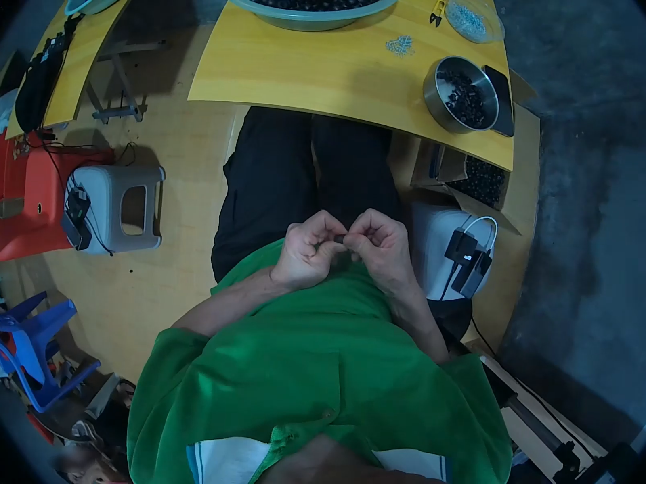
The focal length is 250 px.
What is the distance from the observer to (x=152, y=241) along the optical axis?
28.89 inches

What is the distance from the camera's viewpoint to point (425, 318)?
304mm

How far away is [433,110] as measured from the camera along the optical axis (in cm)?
33.3

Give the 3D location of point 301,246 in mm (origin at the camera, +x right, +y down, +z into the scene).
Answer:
(-24, 5, 277)

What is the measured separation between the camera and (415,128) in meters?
0.340

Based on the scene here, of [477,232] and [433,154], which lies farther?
[433,154]

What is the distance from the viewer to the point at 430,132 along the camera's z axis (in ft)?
1.119

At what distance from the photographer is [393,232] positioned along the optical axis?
0.909 ft

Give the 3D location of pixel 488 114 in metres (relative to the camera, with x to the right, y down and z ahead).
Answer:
(0.280, -0.213, 0.311)

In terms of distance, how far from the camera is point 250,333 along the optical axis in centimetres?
23.0

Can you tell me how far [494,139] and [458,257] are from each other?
0.320 metres

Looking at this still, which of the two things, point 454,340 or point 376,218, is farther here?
point 454,340

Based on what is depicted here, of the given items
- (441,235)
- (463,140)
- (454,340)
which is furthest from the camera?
(454,340)

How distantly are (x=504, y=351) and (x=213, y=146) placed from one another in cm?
171.1

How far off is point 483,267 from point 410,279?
1.430 ft

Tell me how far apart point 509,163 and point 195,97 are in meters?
0.572

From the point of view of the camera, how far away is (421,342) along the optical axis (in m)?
0.302

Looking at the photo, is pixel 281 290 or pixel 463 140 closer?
pixel 281 290

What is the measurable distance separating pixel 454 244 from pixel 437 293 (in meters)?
0.143

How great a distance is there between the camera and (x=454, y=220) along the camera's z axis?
58.7 cm

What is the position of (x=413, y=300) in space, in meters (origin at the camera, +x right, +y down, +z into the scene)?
(0.110, 0.073, 0.287)

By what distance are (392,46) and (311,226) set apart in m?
0.334

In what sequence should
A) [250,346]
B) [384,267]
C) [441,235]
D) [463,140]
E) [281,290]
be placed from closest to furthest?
[250,346]
[384,267]
[281,290]
[463,140]
[441,235]
